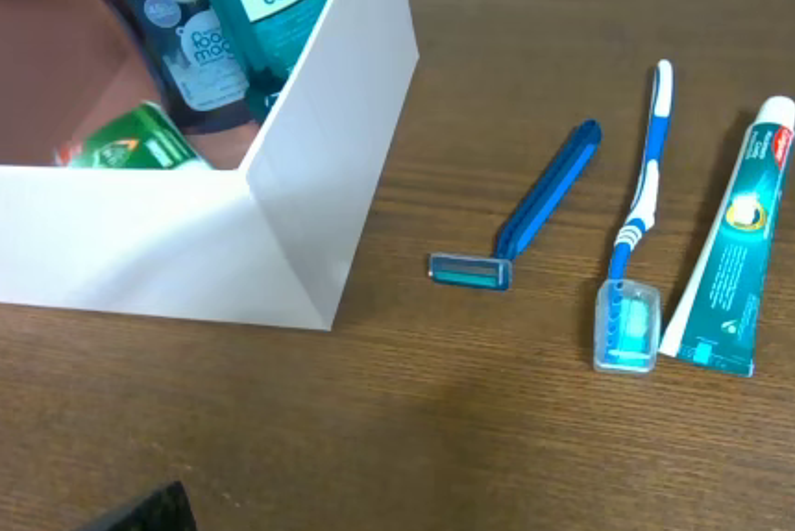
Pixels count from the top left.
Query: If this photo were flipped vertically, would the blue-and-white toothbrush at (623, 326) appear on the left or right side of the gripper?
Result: right
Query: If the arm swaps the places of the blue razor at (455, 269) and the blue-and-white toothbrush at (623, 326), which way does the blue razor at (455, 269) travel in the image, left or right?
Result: right
